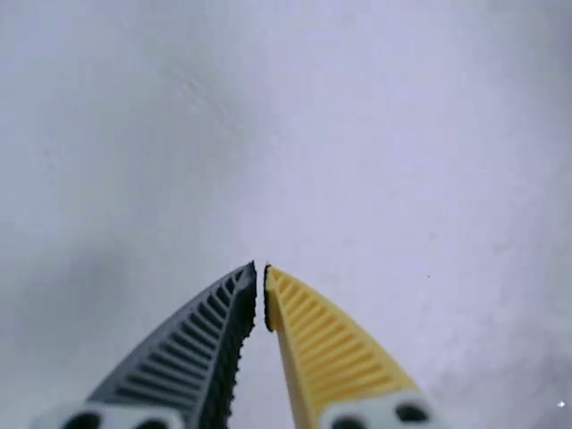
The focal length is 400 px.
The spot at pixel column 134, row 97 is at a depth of 249 mm.
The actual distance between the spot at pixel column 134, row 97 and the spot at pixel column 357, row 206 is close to 151 mm.
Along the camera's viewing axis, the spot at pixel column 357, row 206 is 226 mm out.
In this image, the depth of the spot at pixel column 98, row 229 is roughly 234 mm.
